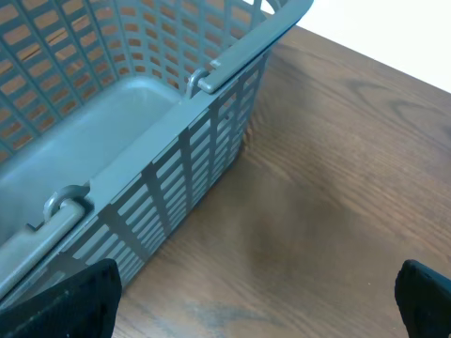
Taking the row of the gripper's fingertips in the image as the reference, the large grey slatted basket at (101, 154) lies above it.
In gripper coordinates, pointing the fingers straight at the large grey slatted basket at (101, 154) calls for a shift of 223mm to the left and 100mm down.
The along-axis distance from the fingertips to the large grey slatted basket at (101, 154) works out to 330mm.
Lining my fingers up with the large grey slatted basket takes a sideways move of 223mm to the left.
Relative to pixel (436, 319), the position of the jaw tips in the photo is higher.
